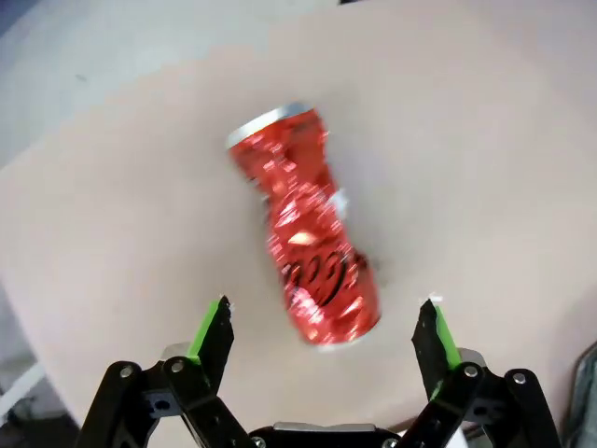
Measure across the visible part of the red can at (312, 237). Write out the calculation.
Real span ≈ 12.6 cm
Opposite edges: (267, 113), (350, 341)
Apparent span = √((350 − 267)² + (341 − 113)²) = 243 px
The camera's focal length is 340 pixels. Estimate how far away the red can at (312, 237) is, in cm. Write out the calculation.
Distance = focal length × real span / apparent span = 340 × 12.6 / 243 = 17.6 cm
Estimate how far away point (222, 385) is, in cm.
23.4
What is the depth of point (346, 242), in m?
0.173
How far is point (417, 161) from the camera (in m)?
0.205
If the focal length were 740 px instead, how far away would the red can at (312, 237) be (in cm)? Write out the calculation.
Distance = focal length × real span / apparent span = 740 × 12.6 / 243 = 38.4 cm
